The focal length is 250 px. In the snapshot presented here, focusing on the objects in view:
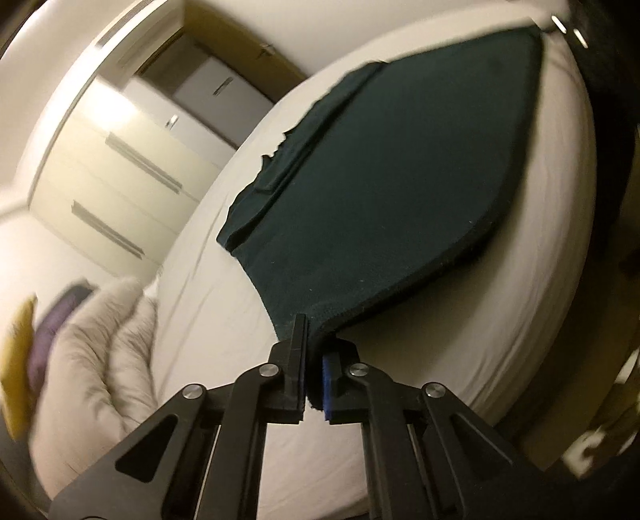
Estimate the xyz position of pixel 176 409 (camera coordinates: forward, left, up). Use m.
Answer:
(0.059, 0.045, -0.044)

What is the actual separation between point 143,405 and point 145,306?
0.521 m

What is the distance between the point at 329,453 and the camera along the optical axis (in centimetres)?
14.9

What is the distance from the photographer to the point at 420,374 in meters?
0.142

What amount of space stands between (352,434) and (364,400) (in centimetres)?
10.7

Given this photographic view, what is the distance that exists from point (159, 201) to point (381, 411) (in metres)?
2.613

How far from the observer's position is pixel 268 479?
0.166 m

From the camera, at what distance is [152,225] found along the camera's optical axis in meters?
2.032

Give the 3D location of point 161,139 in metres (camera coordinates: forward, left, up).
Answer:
(1.784, 1.538, 1.280)

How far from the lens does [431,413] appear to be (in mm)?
61

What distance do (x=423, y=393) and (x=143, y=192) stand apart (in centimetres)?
263.0

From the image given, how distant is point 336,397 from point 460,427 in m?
0.043

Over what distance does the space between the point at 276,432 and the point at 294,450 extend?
0.029 m

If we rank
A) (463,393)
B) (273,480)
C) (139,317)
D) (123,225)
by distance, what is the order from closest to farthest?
(463,393) < (273,480) < (139,317) < (123,225)

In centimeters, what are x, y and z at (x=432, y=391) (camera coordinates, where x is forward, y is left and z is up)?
(6.9, -3.8, -4.0)

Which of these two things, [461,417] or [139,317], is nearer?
[461,417]

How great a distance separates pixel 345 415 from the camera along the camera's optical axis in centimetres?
6.9

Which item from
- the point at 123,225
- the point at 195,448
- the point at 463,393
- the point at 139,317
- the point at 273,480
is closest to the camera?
the point at 195,448

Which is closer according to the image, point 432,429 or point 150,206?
point 432,429

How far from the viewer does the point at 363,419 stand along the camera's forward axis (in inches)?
2.76

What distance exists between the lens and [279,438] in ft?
0.611

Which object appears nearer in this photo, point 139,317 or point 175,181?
point 139,317

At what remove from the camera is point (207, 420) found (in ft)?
0.215
